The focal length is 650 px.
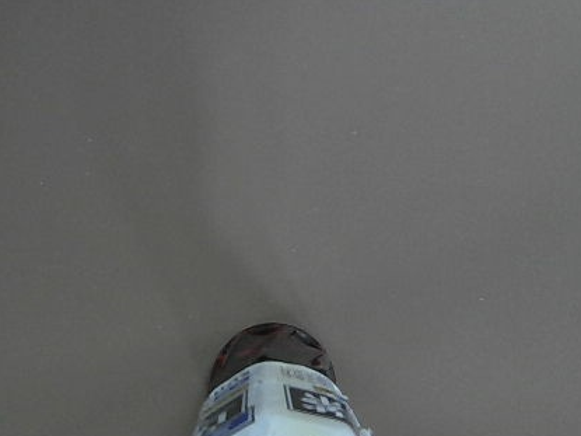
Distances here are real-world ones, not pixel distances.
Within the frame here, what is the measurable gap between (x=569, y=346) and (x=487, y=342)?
4.4cm

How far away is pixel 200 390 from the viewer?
0.34m

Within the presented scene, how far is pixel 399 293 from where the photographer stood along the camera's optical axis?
0.35 m

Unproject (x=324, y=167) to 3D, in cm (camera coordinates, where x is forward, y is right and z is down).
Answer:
(34.8, 1.8, -2.7)

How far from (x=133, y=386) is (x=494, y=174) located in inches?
8.82

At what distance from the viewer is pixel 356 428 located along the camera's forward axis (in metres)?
0.19

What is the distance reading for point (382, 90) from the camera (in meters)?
0.35

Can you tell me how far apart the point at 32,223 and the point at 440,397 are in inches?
9.32

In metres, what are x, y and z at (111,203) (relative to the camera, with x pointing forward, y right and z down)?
(0.343, -0.096, -0.007)

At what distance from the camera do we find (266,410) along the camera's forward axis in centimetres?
18.4

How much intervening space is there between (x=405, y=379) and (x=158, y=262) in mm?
146

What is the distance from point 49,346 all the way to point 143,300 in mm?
56

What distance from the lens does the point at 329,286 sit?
34.7 centimetres

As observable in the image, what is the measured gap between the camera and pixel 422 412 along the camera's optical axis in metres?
0.35

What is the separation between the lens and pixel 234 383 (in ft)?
0.73

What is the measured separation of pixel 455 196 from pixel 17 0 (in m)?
0.26

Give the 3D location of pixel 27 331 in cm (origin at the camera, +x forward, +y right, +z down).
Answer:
(34.0, -14.0, 6.1)

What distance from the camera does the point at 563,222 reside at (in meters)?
0.35
